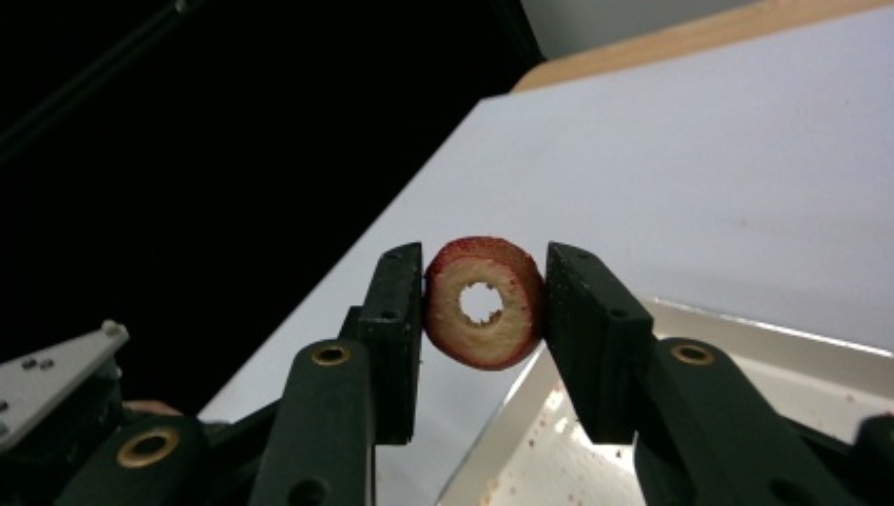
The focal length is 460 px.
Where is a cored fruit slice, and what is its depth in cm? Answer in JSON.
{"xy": [492, 342], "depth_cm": 8.6}
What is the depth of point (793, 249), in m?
0.202
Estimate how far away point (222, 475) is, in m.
0.063
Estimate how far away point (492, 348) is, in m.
0.087
